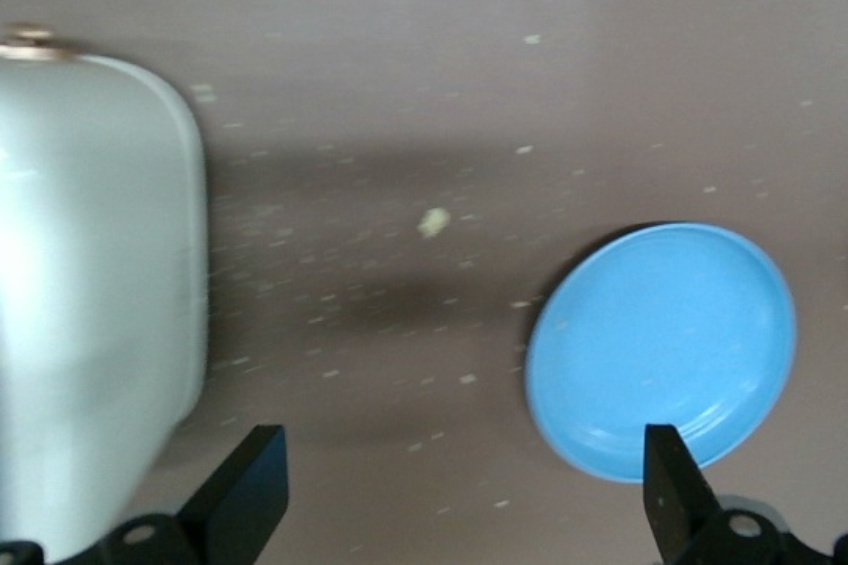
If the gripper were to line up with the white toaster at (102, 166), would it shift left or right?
left

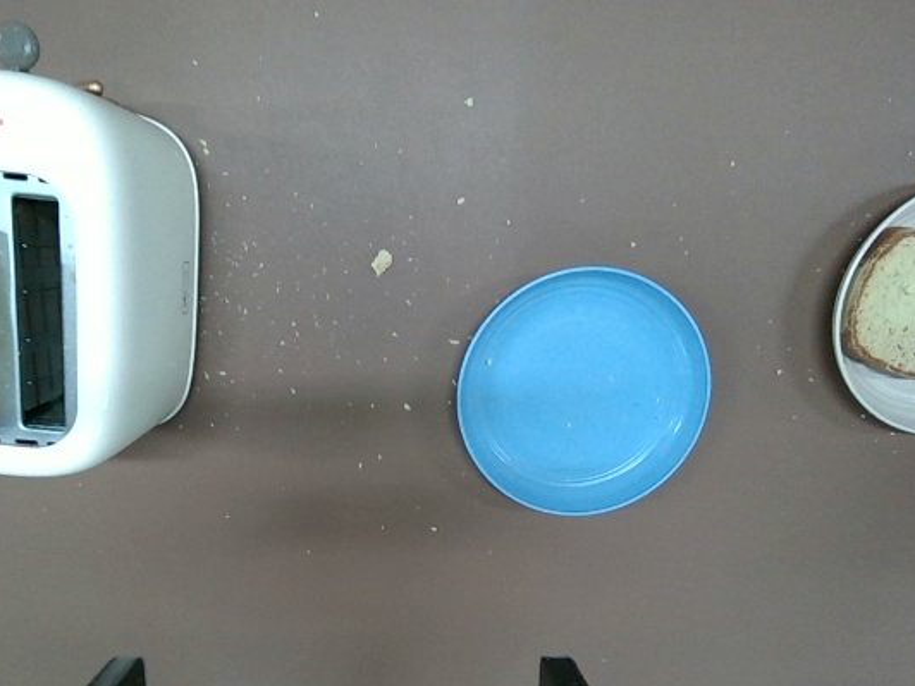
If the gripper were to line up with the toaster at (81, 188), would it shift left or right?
left

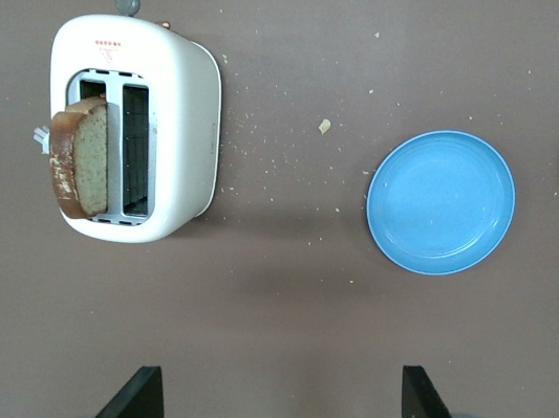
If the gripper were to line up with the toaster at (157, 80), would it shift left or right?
left

